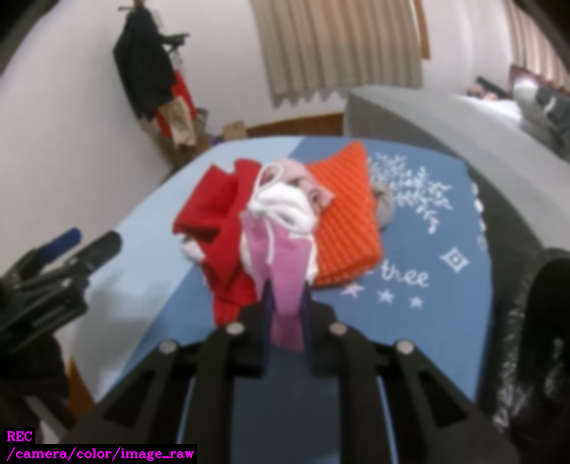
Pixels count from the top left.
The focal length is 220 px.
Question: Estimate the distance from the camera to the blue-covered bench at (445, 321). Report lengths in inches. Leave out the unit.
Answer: 5

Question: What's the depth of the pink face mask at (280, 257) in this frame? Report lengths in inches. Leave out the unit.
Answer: 4

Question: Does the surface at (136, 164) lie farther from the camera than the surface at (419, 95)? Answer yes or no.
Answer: Yes.

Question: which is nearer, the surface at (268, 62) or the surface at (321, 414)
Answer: surface at (321, 414)

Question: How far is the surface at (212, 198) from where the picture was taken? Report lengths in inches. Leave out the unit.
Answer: 7

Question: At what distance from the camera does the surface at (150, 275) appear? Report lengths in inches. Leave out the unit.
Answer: 9

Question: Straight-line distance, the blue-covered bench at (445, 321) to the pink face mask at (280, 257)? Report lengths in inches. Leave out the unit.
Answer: 6

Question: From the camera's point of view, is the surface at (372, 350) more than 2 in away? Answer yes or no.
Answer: Yes.

